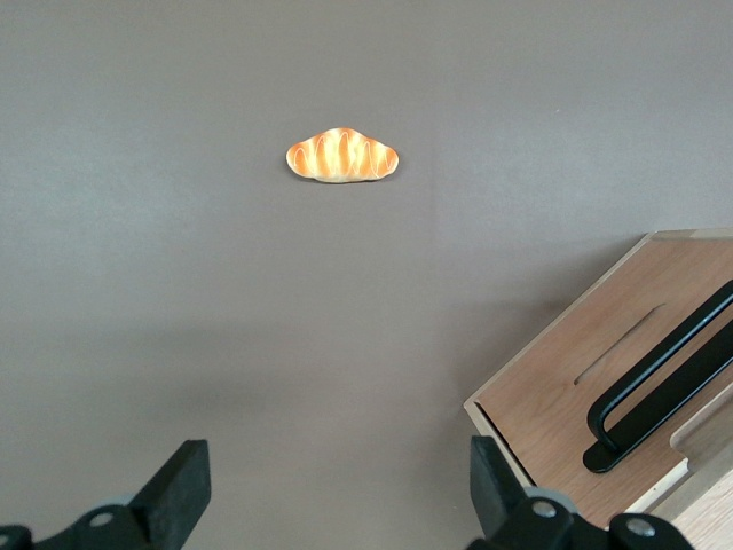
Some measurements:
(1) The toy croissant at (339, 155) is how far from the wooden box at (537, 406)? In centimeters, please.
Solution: Close to 35.1 cm.
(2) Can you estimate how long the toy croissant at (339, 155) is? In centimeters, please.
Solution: Looks like 13.1 cm.
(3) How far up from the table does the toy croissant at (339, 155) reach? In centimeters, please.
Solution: It stands 2.2 cm high.
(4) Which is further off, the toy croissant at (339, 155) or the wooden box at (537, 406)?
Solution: The toy croissant sits farther back.
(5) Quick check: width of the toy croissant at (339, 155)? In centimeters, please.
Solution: Probably around 6.3 cm.
